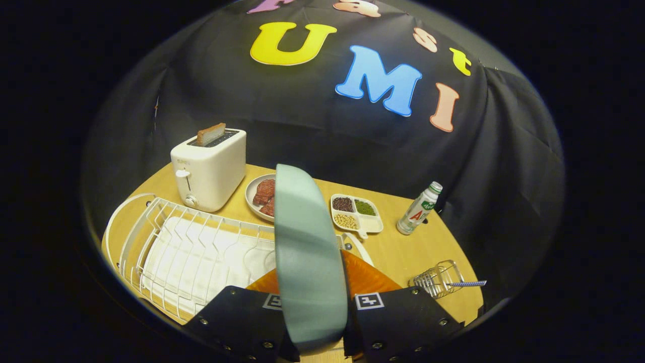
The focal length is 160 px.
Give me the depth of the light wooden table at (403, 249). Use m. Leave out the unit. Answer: 0.414
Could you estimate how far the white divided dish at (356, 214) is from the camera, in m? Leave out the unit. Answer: 0.483
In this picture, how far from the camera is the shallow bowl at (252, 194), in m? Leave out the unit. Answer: 0.433
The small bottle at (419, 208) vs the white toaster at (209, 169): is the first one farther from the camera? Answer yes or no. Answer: Yes.
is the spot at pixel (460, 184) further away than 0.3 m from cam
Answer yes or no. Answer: Yes.
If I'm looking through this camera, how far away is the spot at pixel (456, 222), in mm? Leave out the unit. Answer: 755
